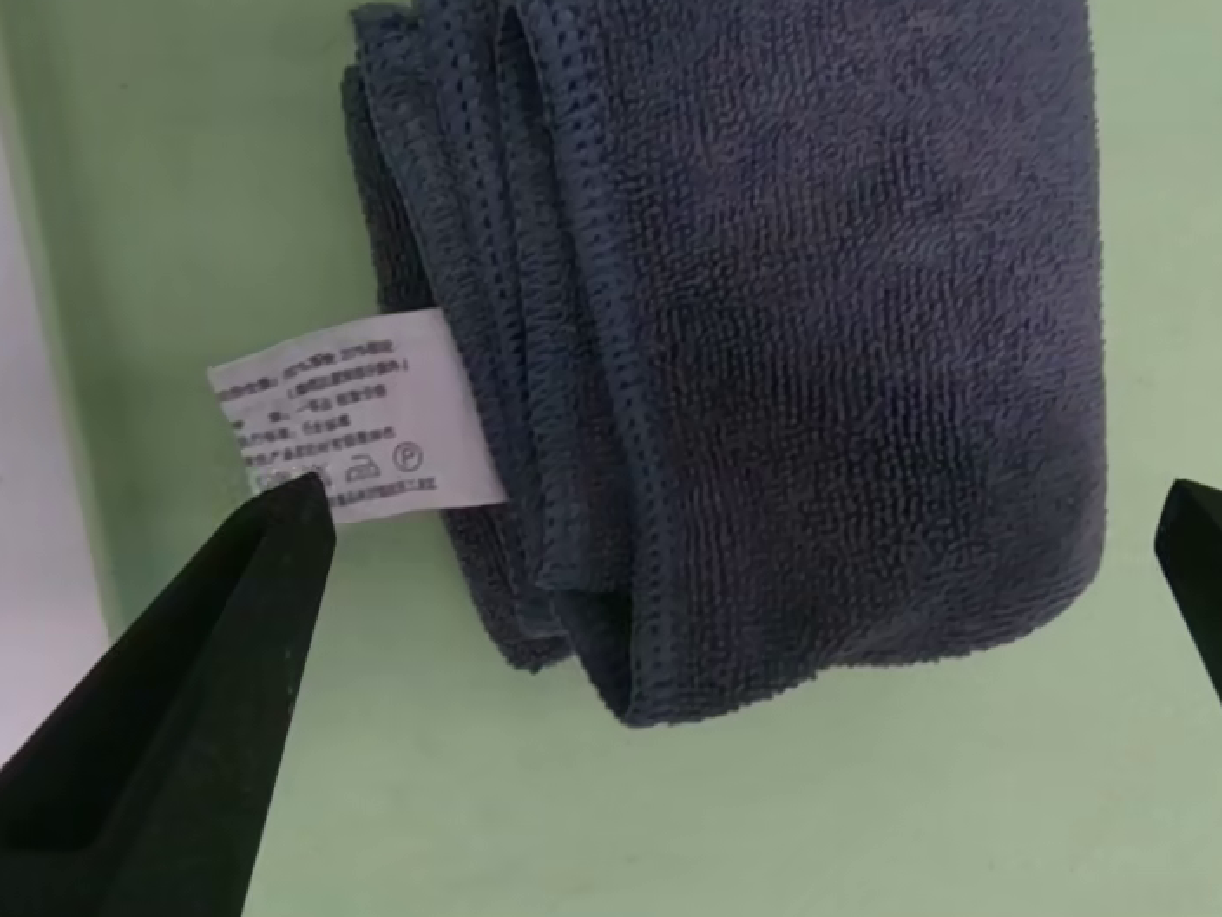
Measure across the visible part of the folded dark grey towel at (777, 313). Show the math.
Real size: about 8.0 cm
Opposite edges: (446, 321), (1100, 306)
Size in the image = sqrt((1100 - 446)^2 + (321 - 306)^2) = 654 px
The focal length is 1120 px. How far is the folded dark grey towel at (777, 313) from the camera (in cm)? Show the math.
Depth = focal length * real size / size in the image = 1120 * 8.0 / 654 = 13.7 cm
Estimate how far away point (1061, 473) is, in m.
0.137
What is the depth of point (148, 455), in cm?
17.4
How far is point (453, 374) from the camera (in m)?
0.138
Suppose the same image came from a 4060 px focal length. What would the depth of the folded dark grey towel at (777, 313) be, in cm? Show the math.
Depth = focal length * real size / size in the image = 4060 * 8.0 / 654 = 49.7 cm
